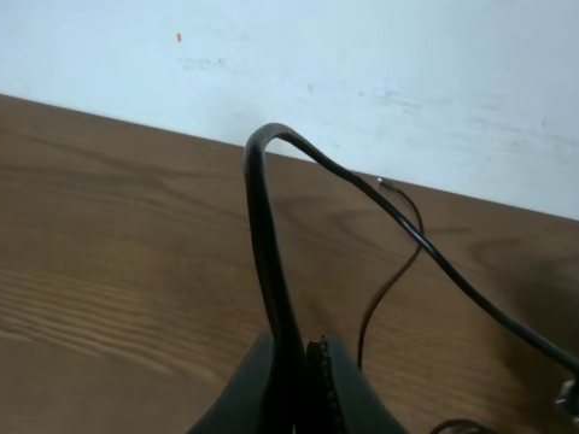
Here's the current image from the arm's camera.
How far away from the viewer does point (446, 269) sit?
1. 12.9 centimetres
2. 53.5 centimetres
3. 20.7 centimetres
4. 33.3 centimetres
2
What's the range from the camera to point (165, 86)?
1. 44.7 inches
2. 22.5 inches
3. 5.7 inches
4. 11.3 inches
2
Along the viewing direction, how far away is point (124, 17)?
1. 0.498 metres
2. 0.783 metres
1
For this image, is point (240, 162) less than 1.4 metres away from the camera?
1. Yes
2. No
1
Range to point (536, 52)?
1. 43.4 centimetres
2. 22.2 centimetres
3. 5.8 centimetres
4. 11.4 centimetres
1
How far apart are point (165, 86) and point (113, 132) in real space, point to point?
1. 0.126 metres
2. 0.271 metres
1
